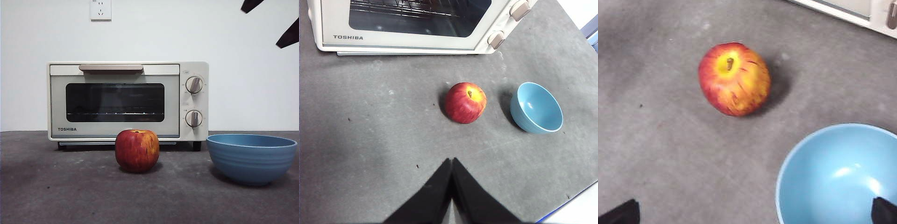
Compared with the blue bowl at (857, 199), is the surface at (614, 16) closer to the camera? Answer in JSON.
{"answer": false}

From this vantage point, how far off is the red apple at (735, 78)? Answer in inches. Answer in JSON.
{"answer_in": 12.7}

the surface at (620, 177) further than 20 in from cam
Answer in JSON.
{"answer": false}

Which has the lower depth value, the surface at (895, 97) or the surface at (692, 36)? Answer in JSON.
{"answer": "surface at (895, 97)"}

